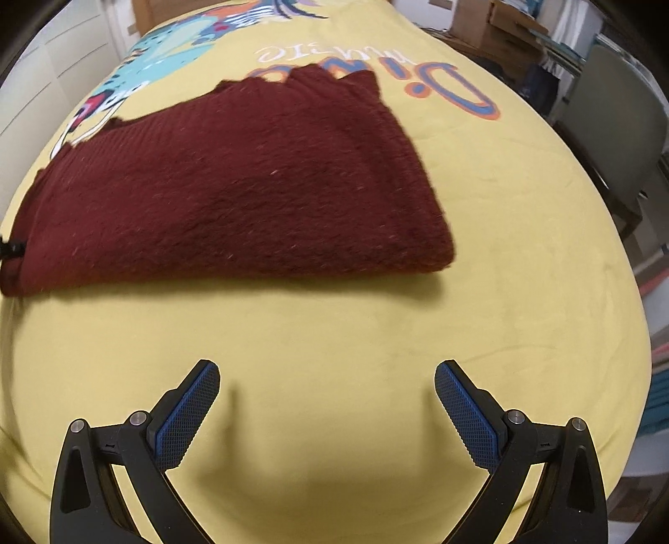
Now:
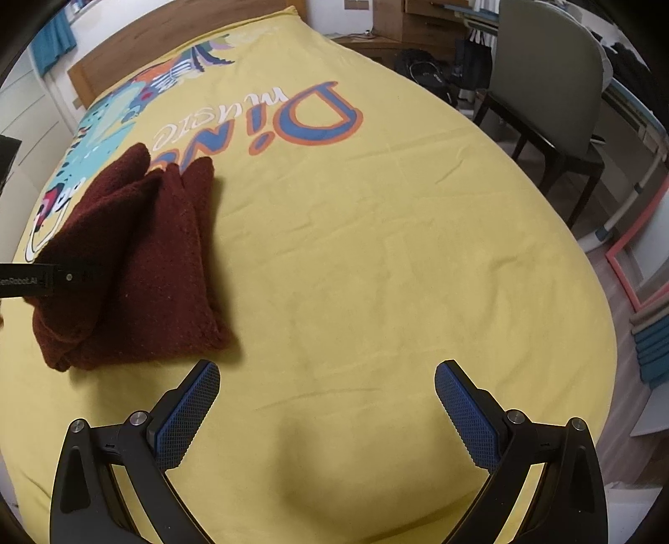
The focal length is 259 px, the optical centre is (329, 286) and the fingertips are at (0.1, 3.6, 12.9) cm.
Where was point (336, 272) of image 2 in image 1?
[524, 232]
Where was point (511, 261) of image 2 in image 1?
[611, 268]
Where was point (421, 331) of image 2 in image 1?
[576, 302]
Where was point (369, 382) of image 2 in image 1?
[550, 340]
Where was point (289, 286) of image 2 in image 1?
[491, 232]
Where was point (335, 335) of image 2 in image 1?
[530, 290]
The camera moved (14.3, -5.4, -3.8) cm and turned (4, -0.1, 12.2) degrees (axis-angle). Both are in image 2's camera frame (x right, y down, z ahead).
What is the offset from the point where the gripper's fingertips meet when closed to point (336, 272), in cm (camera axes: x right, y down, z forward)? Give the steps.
Match in image 1: (524, 232)
Lens distortion: too large to triangulate
Depth by eye ~ 20.6 cm
Right of the camera = (x - centre x) * depth / focal length = (336 - 329) * 20.6 / 259 = 0.6 cm
Down from the camera = (y - centre y) * depth / focal length = (272 - 286) * 20.6 / 259 = -1.1 cm
From the fingertips = (right, down, depth) - fingertips = (0.6, -1.1, 20.6) - (0.1, 3.6, 12.9) = (0.5, -4.7, 7.7) cm
Between the fingers? no
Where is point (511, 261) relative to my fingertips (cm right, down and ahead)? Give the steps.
Match in image 1: (611, 268)
Lens distortion: too large to triangulate
Depth by eye ~ 19.8 cm
Right of the camera ~ 17.0 cm
Down from the camera ~ -2.4 cm
From the fingertips = (right, down, depth) - fingertips = (17.0, -2.4, 19.8) - (0.1, 3.6, 12.9) = (16.9, -6.0, 6.9) cm
Between the fingers? no
